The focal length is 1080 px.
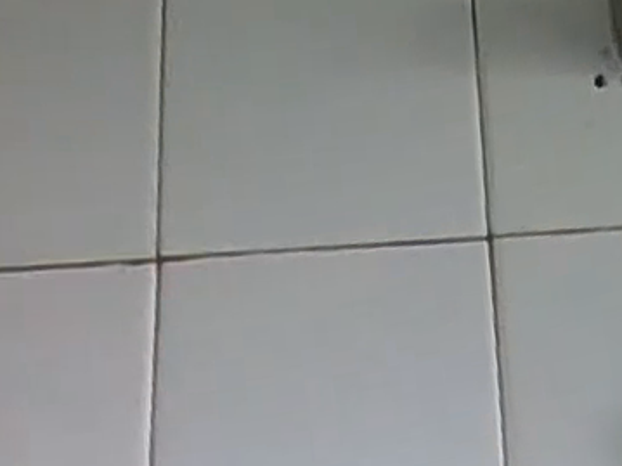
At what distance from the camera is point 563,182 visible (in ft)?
1.621

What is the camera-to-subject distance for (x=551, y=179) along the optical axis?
1.626 feet

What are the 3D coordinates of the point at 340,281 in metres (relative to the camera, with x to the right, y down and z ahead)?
(0.015, 0.023, 0.515)

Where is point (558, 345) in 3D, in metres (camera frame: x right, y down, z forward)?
(0.107, 0.049, 0.463)

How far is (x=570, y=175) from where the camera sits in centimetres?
49.4

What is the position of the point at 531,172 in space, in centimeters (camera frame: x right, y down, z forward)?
(10.2, -2.9, 49.7)

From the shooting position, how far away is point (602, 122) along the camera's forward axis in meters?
0.502

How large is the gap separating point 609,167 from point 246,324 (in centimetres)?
18.3

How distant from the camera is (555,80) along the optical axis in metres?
0.511

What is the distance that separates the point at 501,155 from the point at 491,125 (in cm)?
1.5

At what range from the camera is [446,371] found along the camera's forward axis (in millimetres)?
501

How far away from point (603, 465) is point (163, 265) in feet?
0.715

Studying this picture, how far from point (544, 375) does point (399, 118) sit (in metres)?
0.234

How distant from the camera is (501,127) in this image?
50.4 centimetres

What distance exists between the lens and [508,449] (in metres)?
0.458

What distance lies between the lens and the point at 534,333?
0.467 meters

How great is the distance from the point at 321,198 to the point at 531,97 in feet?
0.598
